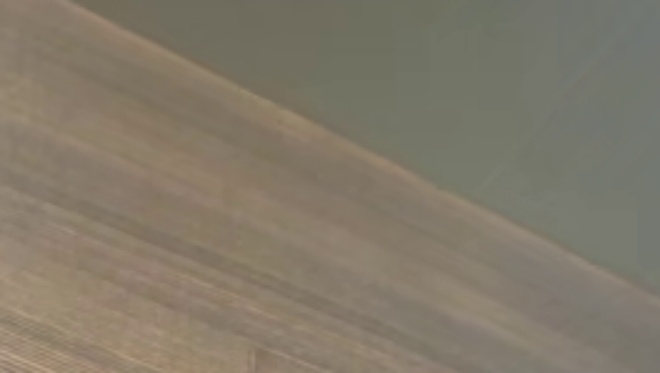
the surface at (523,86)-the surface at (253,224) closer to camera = surface at (253,224)
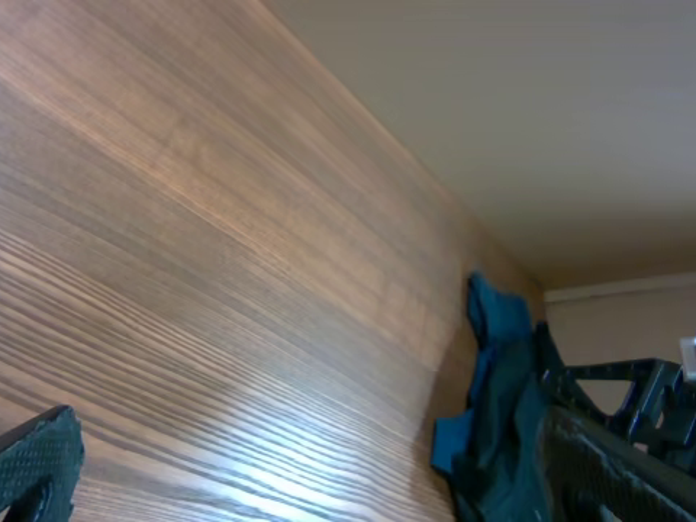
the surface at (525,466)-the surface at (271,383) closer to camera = surface at (271,383)
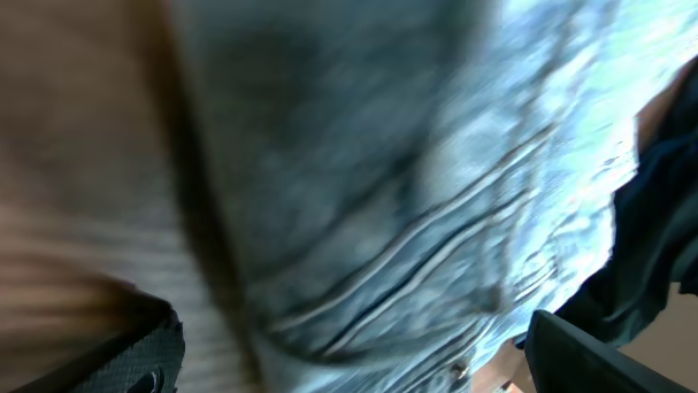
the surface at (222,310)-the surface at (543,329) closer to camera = surface at (543,329)
